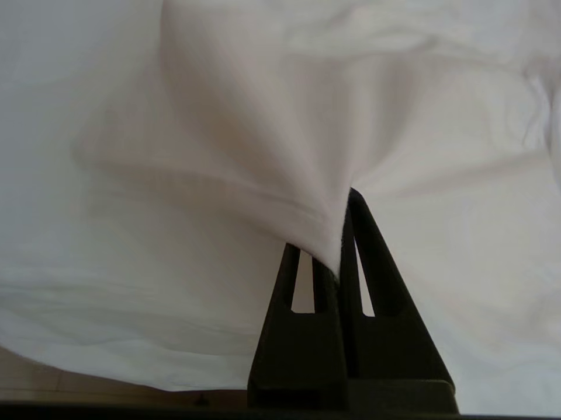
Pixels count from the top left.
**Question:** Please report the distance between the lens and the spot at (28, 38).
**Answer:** About 34.0 centimetres

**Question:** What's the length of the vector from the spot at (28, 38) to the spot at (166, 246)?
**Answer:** About 21.8 centimetres

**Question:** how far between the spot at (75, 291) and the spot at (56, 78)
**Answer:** About 19.0 centimetres

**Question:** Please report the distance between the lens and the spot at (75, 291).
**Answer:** About 31.5 centimetres

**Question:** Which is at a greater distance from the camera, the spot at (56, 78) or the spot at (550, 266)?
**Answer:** The spot at (550, 266)

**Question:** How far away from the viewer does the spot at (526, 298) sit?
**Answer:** About 45.1 centimetres

